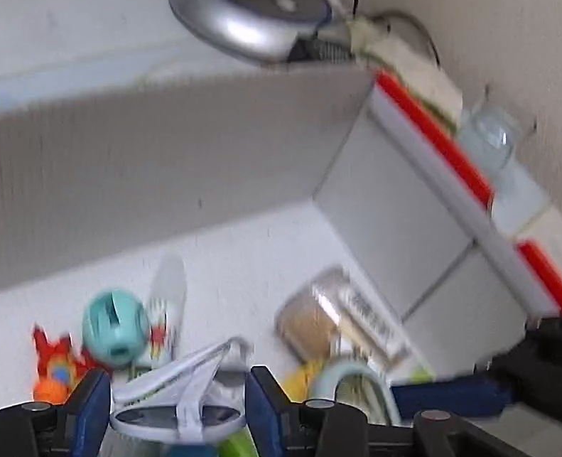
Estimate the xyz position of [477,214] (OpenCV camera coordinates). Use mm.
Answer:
(97, -8, 249)

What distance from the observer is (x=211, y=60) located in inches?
16.56

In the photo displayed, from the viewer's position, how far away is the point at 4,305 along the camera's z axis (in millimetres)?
227

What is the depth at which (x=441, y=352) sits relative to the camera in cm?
28.9

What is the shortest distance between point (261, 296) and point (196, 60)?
223 millimetres

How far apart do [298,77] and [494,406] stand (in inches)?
6.55

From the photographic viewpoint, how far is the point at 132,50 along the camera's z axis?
1.297 feet

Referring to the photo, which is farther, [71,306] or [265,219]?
[265,219]

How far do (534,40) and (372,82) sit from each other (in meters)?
0.34

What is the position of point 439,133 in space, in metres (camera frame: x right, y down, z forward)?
(0.081, -0.047, 0.257)

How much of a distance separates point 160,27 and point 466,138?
0.27 m

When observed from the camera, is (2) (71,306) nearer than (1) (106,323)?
No

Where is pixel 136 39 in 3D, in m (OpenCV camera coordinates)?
(-0.113, -0.156, 0.406)

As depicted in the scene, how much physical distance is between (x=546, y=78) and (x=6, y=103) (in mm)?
519

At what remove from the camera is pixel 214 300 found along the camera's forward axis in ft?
0.90

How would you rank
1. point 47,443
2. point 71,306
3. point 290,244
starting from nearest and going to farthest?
1. point 47,443
2. point 71,306
3. point 290,244

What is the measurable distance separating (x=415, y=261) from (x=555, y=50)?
14.38 inches

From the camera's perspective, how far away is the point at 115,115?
0.647 feet

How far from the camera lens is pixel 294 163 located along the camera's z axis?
30.2 centimetres

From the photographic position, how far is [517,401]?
17.1 cm

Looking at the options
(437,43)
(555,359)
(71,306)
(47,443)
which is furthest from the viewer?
(437,43)

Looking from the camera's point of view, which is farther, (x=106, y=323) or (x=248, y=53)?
(x=248, y=53)

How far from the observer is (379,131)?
0.29 metres
